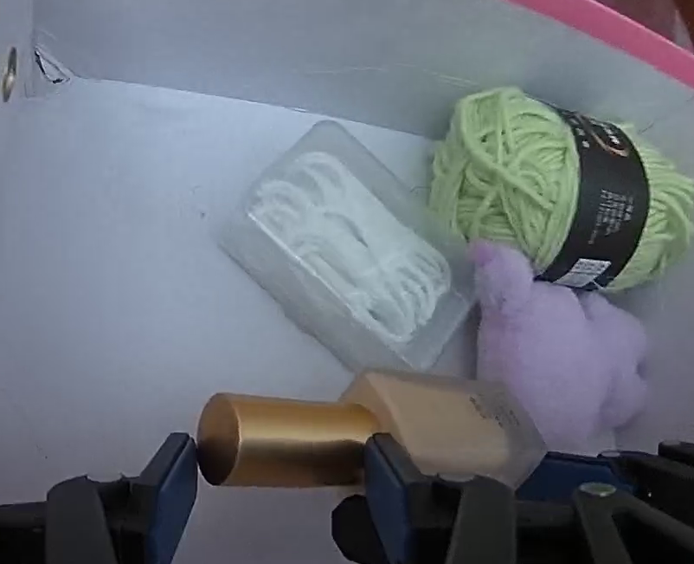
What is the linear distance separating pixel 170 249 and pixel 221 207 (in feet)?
0.089

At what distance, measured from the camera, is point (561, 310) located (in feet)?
0.807

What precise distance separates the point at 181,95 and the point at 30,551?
0.203m

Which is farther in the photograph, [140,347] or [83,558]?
[140,347]

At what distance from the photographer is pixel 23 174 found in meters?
0.209

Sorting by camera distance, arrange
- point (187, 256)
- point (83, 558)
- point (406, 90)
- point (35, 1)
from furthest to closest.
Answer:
point (406, 90)
point (187, 256)
point (35, 1)
point (83, 558)

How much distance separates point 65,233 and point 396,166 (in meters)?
0.140

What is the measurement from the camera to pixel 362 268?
8.95 inches

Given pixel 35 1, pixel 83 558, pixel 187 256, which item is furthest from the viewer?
pixel 187 256

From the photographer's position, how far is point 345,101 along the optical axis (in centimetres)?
26.2

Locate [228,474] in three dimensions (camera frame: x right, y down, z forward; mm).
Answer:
(-26, 42, 136)

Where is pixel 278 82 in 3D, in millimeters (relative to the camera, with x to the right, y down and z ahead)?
(-26, -79, 248)

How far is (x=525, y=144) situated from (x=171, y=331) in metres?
0.143

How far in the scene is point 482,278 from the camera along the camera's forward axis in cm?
23.1

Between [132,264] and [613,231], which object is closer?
[132,264]

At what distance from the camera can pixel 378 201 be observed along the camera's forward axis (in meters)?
0.237

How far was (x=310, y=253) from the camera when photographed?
0.733ft

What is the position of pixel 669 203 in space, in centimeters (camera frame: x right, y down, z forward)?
(13.5, -3.3, 24.4)

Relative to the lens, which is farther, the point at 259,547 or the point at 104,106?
the point at 104,106

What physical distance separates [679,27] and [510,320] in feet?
0.566

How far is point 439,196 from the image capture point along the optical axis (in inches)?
9.73

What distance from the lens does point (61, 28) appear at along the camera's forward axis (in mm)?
204

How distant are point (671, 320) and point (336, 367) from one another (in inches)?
6.15
